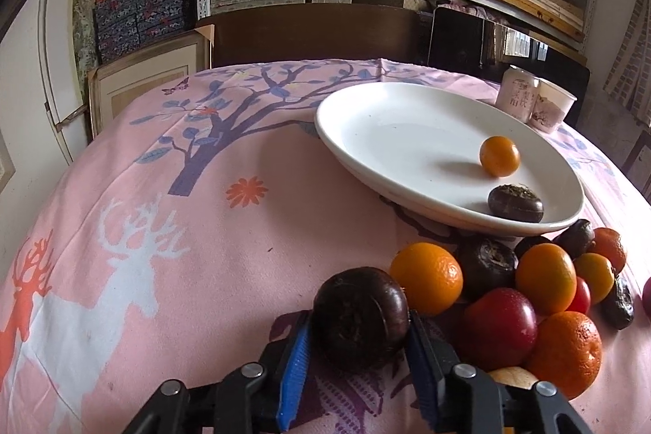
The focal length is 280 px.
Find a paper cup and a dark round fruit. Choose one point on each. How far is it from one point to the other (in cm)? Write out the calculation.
Paper cup: at (555, 103), depth: about 31.3 cm
Dark round fruit: at (359, 316), depth: about 10.3 cm
Difference across the image: about 41.0 cm
Depth difference = 31.3 - 10.3 = 21.0 cm
Straight-line distance = sqrt(difference across the image^2 + depth difference^2) = sqrt(41.0^2 + 21.0^2) = 46.1 cm
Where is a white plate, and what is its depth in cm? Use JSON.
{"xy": [412, 141], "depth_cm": 24.8}
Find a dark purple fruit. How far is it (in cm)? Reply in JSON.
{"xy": [512, 200], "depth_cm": 16.0}
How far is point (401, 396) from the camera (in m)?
0.112
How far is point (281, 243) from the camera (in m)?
0.161
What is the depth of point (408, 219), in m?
0.183
